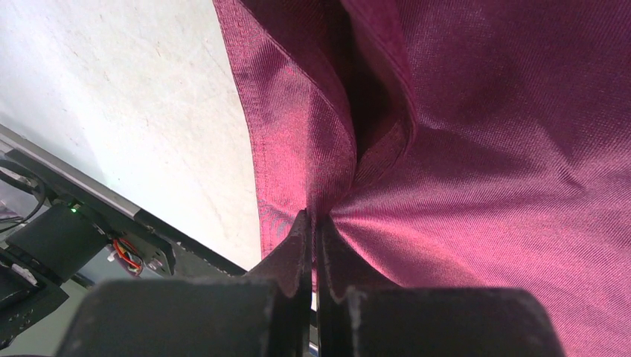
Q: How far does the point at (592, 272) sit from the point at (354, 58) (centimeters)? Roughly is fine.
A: About 12 cm apart.
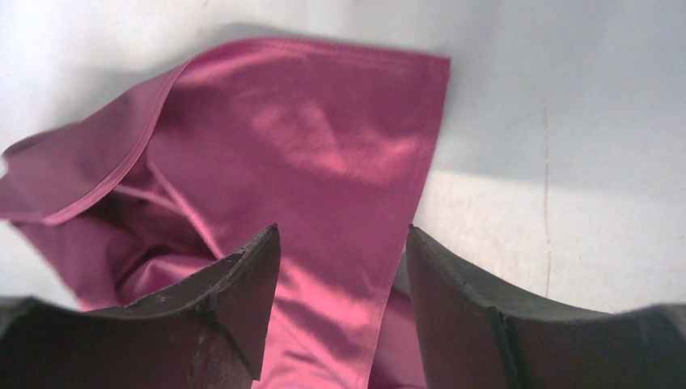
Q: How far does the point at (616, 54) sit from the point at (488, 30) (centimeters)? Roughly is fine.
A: About 5 cm apart.
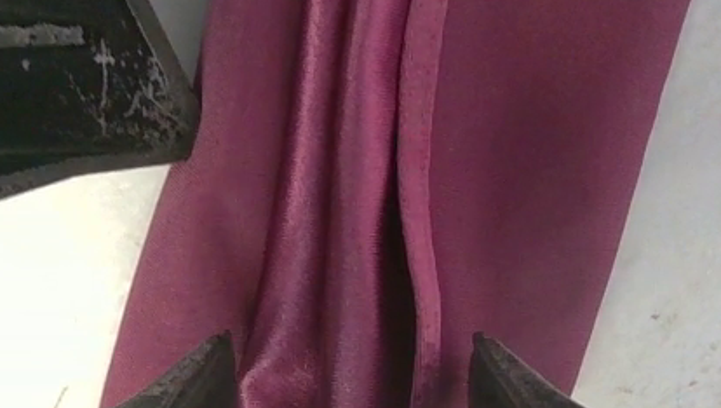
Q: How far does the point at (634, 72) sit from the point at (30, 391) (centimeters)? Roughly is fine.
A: About 15 cm apart.
